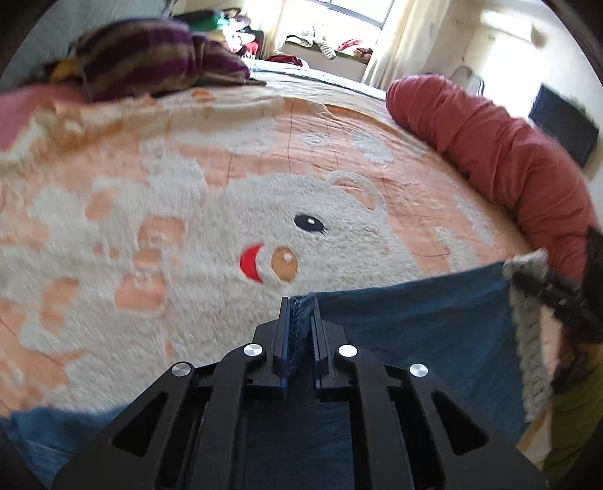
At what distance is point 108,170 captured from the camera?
22.5 cm

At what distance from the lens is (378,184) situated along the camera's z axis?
1.131 feet

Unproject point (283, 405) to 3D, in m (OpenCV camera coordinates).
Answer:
(-0.009, 0.091, 0.111)

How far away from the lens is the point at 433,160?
1.719ft

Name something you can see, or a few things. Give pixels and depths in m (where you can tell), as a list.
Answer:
- long red bolster (501,155)
- peach blanket (226,158): 0.291 m

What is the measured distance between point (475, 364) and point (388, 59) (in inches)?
118.46

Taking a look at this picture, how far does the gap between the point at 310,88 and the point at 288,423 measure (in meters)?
0.966

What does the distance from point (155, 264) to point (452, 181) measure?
621 millimetres

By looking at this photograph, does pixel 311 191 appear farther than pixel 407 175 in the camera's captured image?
No

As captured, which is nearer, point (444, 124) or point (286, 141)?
point (286, 141)

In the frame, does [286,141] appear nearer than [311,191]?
No

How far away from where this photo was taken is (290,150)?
342 mm

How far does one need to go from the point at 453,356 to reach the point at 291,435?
0.484 ft

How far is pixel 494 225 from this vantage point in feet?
1.301

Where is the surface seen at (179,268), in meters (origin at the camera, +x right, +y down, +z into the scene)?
(-0.100, 0.017, 0.174)

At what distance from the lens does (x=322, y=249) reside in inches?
8.77

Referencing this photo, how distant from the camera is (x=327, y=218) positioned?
256mm

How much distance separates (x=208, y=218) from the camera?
217 millimetres
